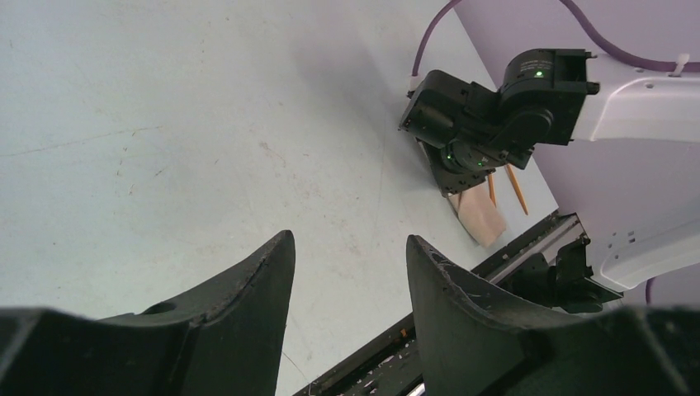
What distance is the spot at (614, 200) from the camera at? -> 73.2 cm
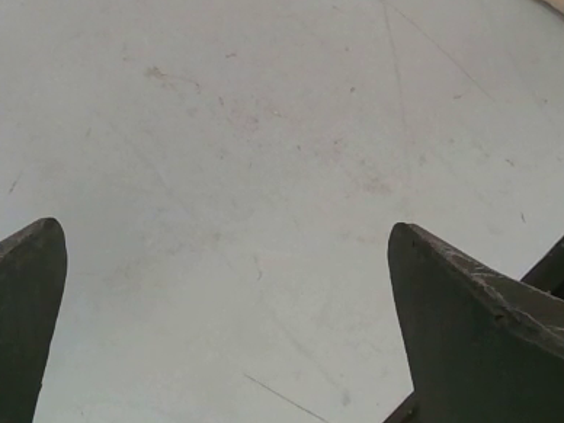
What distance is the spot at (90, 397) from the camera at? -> 36.4 cm
